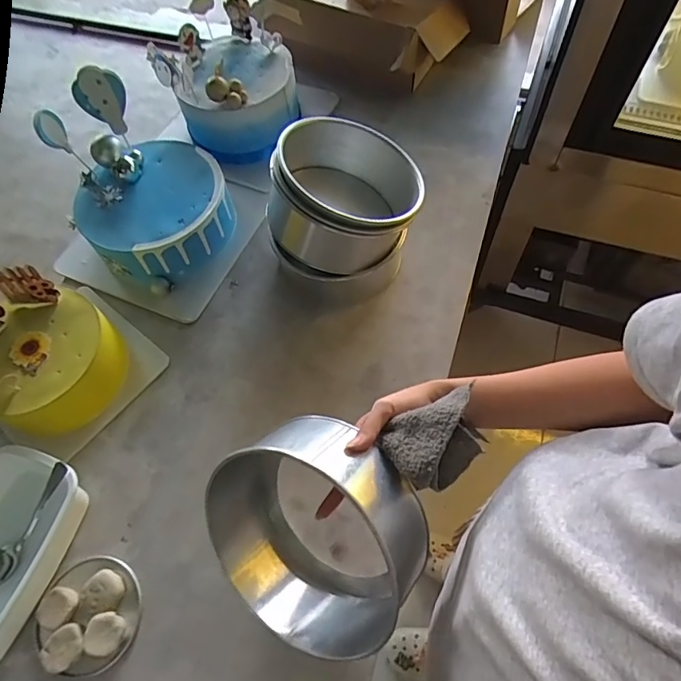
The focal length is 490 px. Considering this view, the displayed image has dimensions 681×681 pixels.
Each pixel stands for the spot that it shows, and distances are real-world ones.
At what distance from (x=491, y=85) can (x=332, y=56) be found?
30.4 centimetres

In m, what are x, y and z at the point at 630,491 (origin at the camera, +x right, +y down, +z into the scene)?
(0.170, 0.088, 0.285)

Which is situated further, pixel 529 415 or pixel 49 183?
pixel 49 183

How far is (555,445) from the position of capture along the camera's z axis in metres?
0.41

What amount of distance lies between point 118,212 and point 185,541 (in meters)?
0.46

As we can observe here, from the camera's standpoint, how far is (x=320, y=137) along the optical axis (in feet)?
2.17

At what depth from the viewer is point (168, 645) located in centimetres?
52.1

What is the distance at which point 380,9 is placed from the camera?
0.86m

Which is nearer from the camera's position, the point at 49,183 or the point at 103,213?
the point at 103,213

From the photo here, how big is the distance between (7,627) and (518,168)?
1039 millimetres

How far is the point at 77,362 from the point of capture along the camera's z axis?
593mm

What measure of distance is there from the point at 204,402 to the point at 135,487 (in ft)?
0.42

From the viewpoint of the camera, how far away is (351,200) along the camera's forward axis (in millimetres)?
689

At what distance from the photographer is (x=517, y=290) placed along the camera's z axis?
1352 millimetres

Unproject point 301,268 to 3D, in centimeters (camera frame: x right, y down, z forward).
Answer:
(-5.1, -9.3, 63.4)

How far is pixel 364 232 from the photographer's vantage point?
569mm

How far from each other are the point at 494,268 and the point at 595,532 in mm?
1053

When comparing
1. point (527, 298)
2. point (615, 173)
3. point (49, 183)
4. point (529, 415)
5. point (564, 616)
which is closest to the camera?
point (564, 616)

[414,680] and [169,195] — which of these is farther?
[414,680]

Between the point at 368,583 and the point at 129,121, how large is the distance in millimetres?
2110

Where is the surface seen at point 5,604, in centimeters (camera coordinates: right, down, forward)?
(-37.3, 29.5, 54.3)

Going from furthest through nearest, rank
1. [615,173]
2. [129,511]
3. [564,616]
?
[615,173]
[129,511]
[564,616]

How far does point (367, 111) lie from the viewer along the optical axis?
918 mm
